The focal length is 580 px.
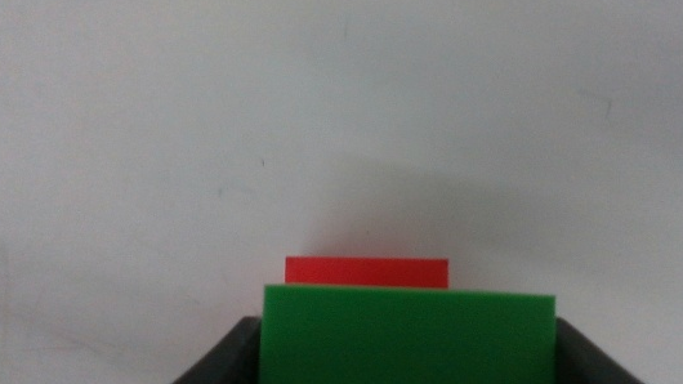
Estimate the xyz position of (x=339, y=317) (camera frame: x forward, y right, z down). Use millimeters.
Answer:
(109, 0, 24)

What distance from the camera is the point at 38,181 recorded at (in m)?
0.230

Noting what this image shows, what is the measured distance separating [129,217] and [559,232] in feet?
0.557

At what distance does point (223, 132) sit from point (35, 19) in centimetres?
8.7

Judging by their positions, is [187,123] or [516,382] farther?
[187,123]

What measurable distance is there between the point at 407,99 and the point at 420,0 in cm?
4.3

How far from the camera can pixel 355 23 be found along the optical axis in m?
0.241

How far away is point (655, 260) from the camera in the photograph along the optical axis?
0.232 m

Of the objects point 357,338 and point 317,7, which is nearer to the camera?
point 357,338

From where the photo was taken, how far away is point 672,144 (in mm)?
240

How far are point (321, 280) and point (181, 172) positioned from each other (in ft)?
0.227

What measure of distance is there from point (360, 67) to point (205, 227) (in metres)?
0.089

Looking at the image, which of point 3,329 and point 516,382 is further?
point 3,329

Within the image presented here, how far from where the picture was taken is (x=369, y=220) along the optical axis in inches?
9.02

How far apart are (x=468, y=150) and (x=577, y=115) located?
49 millimetres

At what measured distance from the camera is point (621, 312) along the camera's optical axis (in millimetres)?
229

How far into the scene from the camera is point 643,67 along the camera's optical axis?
245mm

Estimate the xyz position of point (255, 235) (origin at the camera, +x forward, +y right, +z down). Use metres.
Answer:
(0.227, -0.033, 0.017)

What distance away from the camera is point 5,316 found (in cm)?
22.3

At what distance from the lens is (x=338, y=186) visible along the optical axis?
0.231 m

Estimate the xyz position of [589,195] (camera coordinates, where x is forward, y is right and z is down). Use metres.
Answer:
(0.236, 0.102, 0.001)
